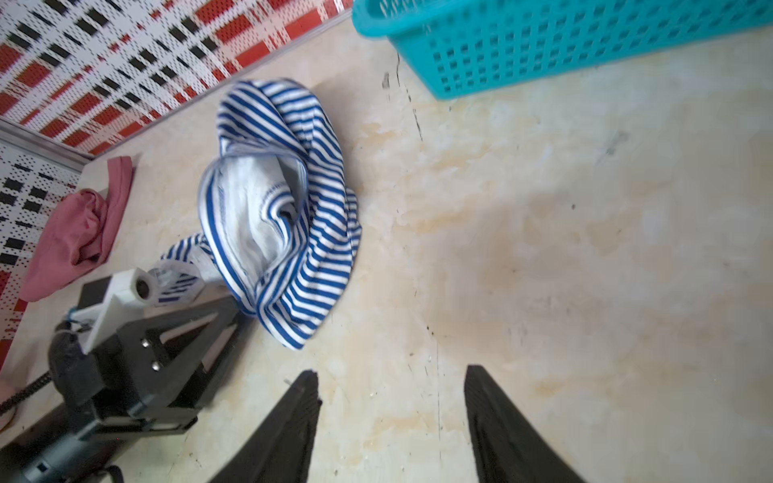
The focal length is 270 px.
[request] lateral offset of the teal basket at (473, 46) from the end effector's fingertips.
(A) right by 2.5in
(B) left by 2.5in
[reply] (A) right by 2.5in
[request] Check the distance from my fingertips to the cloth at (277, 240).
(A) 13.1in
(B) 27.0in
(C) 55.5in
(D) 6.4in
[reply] (D) 6.4in
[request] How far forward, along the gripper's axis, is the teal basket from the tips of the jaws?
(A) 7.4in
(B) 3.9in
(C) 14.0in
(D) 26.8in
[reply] (A) 7.4in
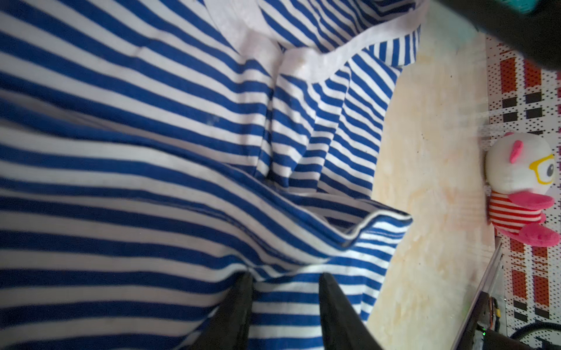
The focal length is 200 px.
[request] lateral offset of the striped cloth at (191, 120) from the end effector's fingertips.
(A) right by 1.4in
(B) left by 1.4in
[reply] (B) left by 1.4in
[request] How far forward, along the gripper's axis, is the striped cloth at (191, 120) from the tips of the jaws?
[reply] 0.7in
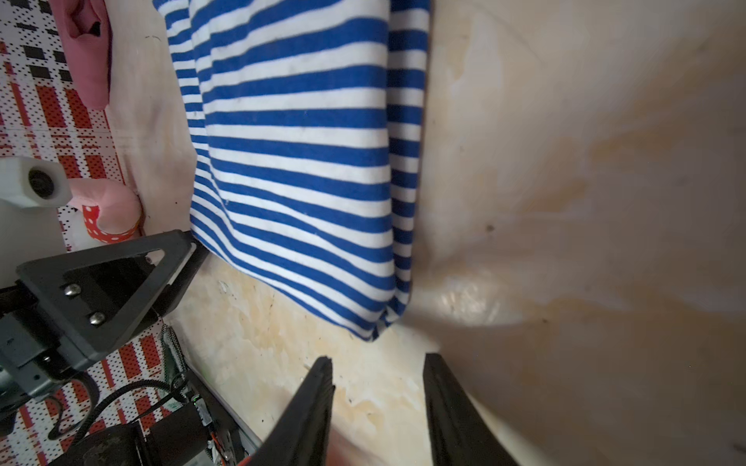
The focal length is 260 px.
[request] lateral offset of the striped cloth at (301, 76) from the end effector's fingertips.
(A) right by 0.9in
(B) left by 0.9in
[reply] (B) left by 0.9in
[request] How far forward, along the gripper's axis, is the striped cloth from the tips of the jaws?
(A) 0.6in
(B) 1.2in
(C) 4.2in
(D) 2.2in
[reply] (B) 1.2in
